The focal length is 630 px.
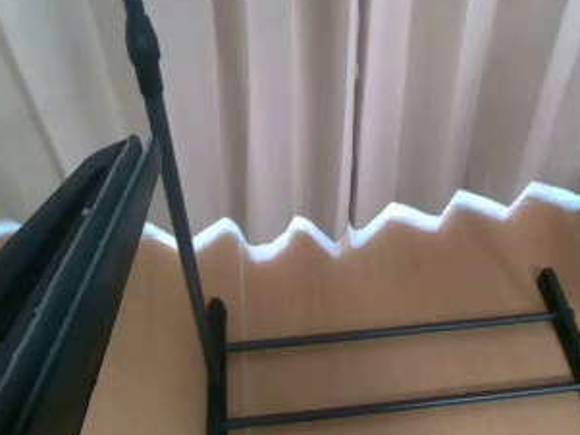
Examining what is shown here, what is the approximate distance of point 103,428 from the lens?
1.276m

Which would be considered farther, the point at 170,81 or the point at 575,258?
the point at 575,258

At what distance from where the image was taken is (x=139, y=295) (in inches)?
58.03

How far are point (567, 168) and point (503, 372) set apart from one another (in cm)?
56.1

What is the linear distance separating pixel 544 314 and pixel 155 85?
1047 mm

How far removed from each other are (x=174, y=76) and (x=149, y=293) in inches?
21.24

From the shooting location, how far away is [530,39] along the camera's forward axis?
3.920 ft

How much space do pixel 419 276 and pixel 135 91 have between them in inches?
29.86

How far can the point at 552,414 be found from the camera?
1252mm

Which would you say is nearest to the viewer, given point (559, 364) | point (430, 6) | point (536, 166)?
point (430, 6)

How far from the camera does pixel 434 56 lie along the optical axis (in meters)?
1.205

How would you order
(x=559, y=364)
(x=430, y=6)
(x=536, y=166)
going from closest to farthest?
(x=430, y=6) → (x=559, y=364) → (x=536, y=166)

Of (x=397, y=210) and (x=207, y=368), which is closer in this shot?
(x=207, y=368)

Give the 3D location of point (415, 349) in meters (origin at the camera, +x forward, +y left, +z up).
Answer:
(1.359, -0.272, -0.283)

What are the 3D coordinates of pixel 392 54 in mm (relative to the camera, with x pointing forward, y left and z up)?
(1179, -197, 313)

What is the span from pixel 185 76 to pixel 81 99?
21.8cm

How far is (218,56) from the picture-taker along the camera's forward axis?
116.4 centimetres

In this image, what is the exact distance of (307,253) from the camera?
1542 millimetres

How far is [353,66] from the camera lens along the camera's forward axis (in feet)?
3.724

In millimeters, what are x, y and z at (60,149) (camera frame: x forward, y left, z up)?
(1286, 454, 139)

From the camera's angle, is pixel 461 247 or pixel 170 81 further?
pixel 461 247

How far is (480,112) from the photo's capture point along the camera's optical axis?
4.510ft

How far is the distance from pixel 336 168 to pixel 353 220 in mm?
199
